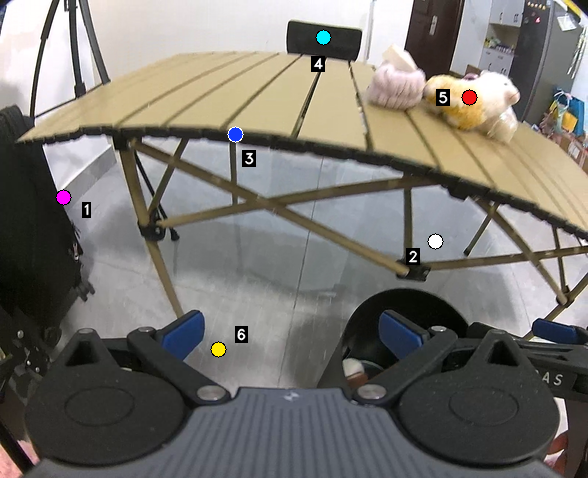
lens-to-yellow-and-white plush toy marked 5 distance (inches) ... 9.6
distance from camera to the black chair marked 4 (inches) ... 40.8
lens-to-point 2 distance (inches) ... 34.6
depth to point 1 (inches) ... 31.4
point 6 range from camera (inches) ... 22.5
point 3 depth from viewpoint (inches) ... 8.0
